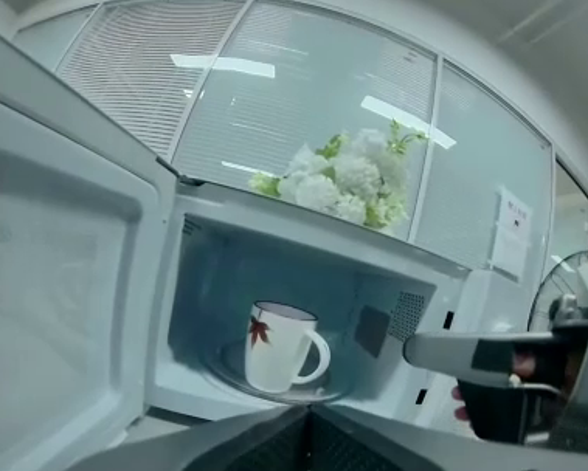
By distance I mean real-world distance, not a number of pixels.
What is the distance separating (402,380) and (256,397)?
0.175 meters

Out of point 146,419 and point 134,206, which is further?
point 146,419

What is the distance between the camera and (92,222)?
12.3 centimetres

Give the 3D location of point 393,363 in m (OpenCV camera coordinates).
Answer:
(0.131, 0.162, 0.257)

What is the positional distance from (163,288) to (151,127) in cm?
105.6

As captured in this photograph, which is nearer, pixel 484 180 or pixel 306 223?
pixel 306 223

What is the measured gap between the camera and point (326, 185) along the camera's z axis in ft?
0.786

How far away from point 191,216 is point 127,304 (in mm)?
97

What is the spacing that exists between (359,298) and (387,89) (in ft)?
3.653

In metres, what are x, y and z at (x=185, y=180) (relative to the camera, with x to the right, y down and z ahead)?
(-0.098, -0.053, 0.209)

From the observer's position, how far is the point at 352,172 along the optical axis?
0.804ft

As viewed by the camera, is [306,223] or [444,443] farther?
[306,223]

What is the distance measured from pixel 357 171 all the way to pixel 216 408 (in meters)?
0.289

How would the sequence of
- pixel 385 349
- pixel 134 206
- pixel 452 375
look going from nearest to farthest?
pixel 452 375, pixel 134 206, pixel 385 349

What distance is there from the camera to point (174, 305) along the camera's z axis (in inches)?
9.77

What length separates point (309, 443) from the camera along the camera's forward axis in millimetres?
75

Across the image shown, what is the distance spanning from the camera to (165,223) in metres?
0.190

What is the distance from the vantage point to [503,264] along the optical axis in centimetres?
102.8

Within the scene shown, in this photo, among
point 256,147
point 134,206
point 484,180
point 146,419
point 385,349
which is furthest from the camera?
point 484,180

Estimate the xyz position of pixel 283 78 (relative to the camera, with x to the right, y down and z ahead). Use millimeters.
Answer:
(-54, -728, 1030)

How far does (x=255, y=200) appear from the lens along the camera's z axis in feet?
0.726

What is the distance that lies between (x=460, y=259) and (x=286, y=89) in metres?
1.134

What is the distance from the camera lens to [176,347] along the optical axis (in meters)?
0.260
